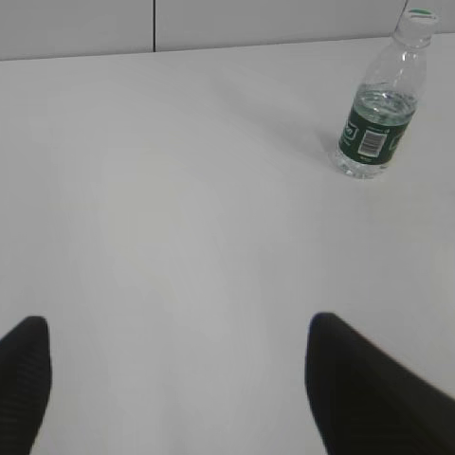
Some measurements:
If you push the bottle at x=389, y=94 sideways from its right side, as seen from the camera, does it move away from the gripper or toward the gripper? toward the gripper
Suppose the white cap at x=418, y=24 moved straight down the image without any sideways drift. Would it end up in the left half of the frame? no
To centre the white cap at x=418, y=24 in a zoomed-in view, which direction should the image itself be dragged, left or right? left
